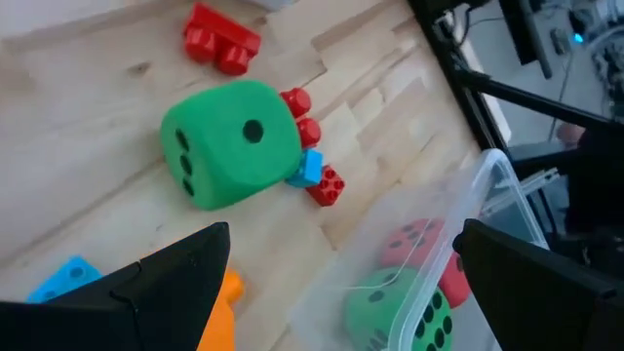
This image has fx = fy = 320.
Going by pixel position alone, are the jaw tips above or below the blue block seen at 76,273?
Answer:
above
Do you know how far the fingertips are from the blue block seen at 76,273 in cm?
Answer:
19.0
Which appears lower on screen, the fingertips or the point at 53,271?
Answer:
the point at 53,271
